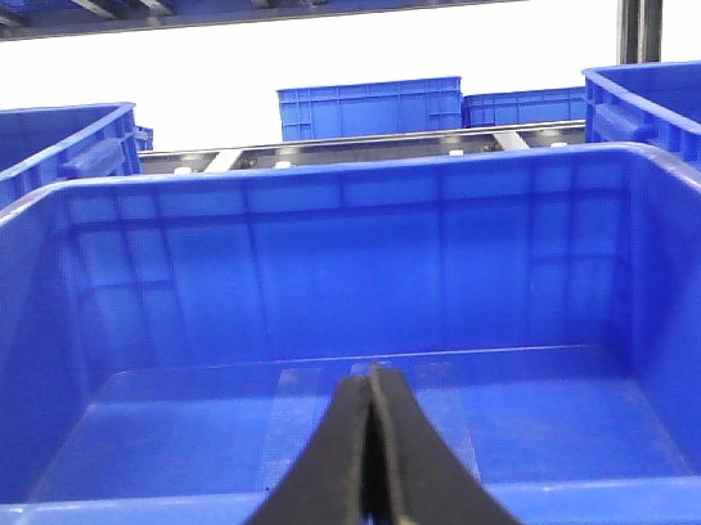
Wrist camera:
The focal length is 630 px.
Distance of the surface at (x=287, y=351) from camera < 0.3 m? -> no
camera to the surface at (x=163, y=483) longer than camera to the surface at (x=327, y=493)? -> yes
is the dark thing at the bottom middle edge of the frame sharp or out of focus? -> out of focus, blurry
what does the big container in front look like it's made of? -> It looks like smooth molded plastic.
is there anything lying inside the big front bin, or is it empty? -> looks empty, nothing lying in it
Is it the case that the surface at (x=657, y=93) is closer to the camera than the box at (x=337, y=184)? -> no
